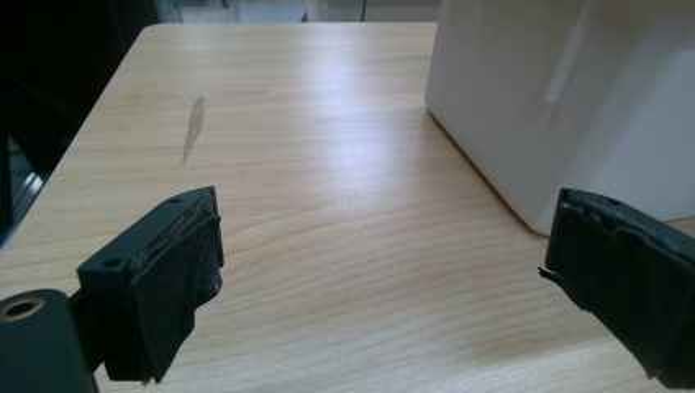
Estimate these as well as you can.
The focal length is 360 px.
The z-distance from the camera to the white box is 0.15 meters.
